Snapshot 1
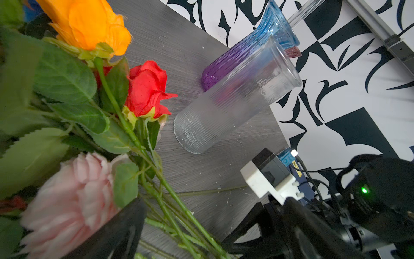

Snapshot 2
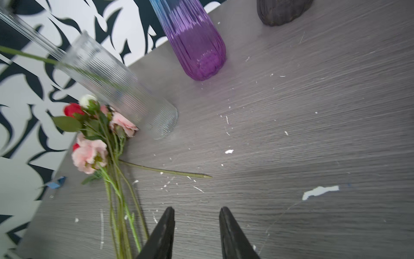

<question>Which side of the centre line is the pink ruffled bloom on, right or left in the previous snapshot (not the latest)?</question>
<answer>left</answer>
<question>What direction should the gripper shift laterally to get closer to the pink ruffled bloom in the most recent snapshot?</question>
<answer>left</answer>
